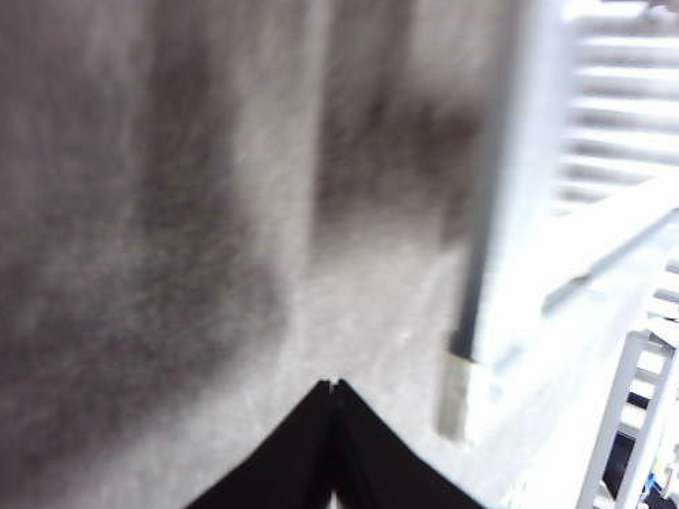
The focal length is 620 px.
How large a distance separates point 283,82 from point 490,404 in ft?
0.246

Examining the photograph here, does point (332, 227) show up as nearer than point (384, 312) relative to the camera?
Yes

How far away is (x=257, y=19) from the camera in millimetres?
112

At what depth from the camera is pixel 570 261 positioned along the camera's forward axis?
161 millimetres

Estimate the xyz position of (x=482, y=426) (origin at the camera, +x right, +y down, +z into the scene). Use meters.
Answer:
(0.028, 0.034, 0.120)

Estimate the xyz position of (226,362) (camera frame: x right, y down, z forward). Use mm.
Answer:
(-24, 23, 130)

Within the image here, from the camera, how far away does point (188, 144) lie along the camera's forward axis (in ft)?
0.350

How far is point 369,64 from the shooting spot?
0.141 m

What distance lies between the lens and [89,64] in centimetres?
8.9

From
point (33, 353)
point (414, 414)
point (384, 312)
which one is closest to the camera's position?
point (33, 353)

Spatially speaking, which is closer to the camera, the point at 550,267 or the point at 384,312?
the point at 550,267

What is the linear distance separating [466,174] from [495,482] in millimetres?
228

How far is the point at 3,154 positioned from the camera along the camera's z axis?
8.3 centimetres

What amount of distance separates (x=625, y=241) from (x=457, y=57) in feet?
0.289

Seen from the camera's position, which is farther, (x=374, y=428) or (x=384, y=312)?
(x=384, y=312)

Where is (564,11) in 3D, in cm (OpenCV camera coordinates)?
(3.8, -4.1, 10.7)

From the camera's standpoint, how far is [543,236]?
0.129 metres

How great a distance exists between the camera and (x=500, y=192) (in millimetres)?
105

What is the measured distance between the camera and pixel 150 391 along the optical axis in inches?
4.52

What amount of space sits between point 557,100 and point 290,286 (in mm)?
67

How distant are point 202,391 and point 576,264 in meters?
0.103

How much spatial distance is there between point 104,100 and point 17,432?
0.172ft

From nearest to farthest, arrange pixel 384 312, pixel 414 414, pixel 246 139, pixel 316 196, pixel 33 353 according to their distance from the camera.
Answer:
pixel 33 353
pixel 246 139
pixel 316 196
pixel 384 312
pixel 414 414
